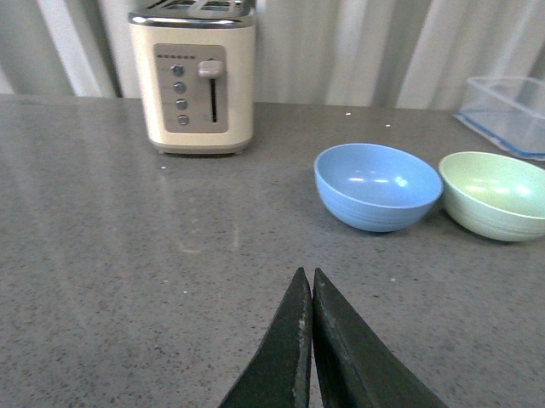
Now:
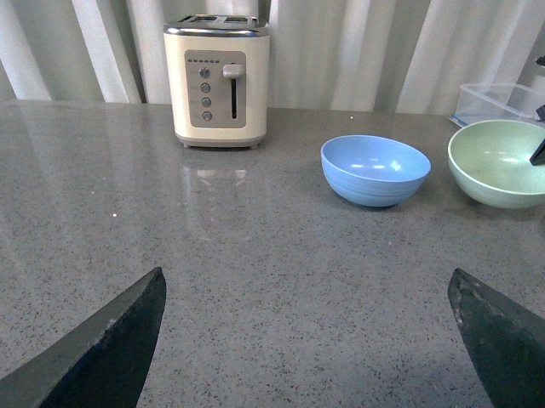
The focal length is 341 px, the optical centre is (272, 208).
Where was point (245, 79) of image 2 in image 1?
[226, 77]
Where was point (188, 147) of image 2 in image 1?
[164, 154]
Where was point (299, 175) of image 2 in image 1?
[289, 189]
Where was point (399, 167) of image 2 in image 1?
[405, 182]
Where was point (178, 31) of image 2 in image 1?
[145, 21]
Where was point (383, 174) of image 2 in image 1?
[386, 191]
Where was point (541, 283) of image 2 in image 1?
out of view
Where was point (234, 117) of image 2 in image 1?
[214, 121]
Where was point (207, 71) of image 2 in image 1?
[181, 69]
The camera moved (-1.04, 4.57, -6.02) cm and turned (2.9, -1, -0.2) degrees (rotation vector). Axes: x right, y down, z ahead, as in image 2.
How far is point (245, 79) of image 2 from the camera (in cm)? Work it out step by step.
Same point in image 1: (226, 77)
Lens distortion: small
With the camera's turn undone = (226, 77) rotated by (-2.9, 1, 0.2) degrees = (233, 97)
Disparity in y = 97 − 79 = 18 px
Pixels from centre = 97 − 208 = -111 px
Depth = (focal length × move down − pixels from centre × move ahead) / disparity = (341 × 4.57 − (-111) × (-6.02)) / 18 = (1558.37 − 668.22) / 18 = 890.15 / 18 = 49.5 cm
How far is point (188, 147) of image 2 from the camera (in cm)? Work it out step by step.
Same point in image 1: (164, 154)
Lens distortion: small
With the camera's turn undone = (164, 154) rotated by (-2.9, 1, 0.2) degrees = (171, 171)
Disparity in y = 171 − 147 = 24 px
Pixels from centre = 171 − 208 = -37 px
Depth = (focal length × move down − pixels from centre × move ahead) / disparity = (341 × 4.57 − (-37) × (-6.02)) / 24 = (1558.37 − 222.74) / 24 = 1335.63 / 24 = 55.7 cm
